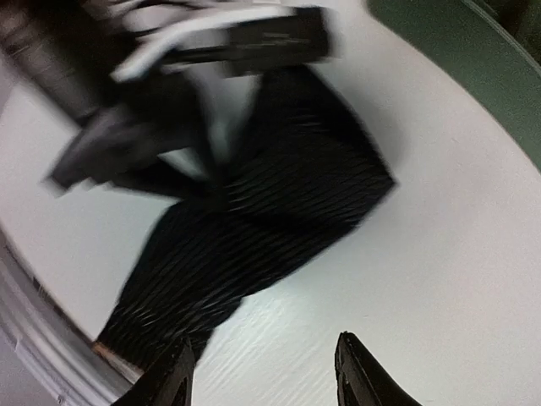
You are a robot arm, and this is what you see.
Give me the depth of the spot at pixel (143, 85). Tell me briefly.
The spot at pixel (143, 85) sits 11.7 cm from the camera.
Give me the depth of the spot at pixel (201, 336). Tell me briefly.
The spot at pixel (201, 336) sits 21.0 cm from the camera.
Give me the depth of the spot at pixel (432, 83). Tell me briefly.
The spot at pixel (432, 83) sits 19.7 cm from the camera.
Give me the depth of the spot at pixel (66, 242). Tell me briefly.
The spot at pixel (66, 242) sits 23.5 cm from the camera.
